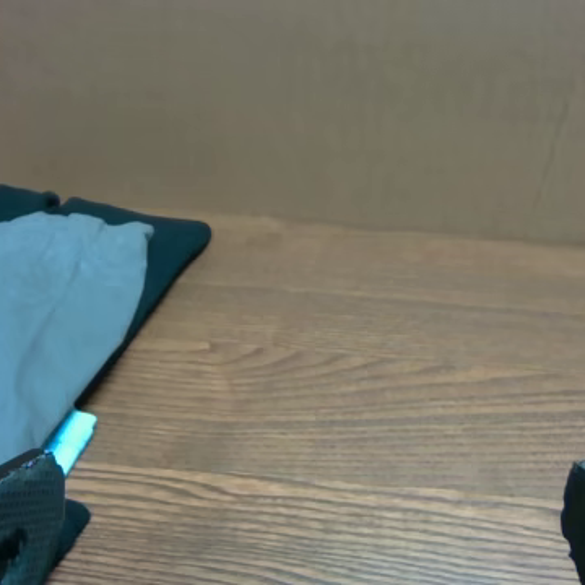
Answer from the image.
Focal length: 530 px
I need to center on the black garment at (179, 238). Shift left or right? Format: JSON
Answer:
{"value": "left"}
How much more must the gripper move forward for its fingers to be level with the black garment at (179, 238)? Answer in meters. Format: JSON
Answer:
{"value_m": 0.407}
